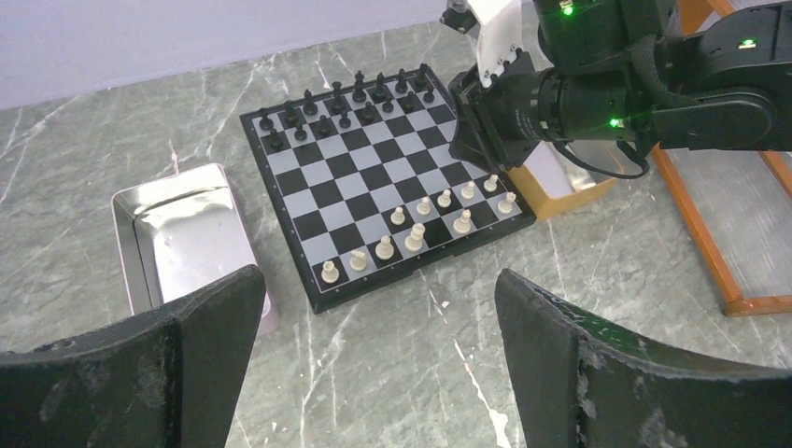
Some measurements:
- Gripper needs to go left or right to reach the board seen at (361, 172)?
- Left for the board seen at (361, 172).
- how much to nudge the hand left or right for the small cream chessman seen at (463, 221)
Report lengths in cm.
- For the small cream chessman seen at (463, 221): 8.1 centimeters right.
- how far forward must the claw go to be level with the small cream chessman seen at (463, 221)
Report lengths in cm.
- 20.9 centimeters along the approach axis.
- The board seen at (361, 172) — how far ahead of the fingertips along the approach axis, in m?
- About 0.283 meters.
